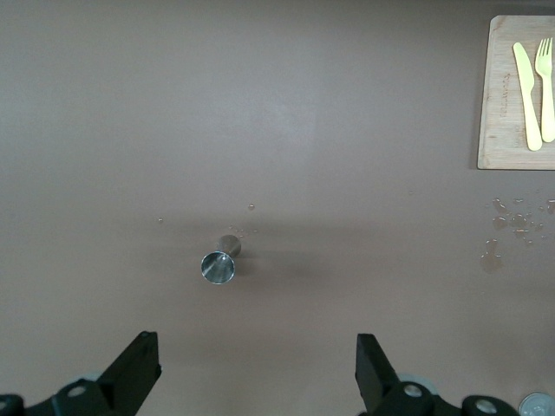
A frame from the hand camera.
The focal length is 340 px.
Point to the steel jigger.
(221, 263)
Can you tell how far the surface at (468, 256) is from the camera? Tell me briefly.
That's 59.3 cm.
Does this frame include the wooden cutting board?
yes
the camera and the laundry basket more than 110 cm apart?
This image doesn't seem to have a laundry basket in it.
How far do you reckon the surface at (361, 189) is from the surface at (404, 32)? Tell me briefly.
It comes to 25.6 cm.
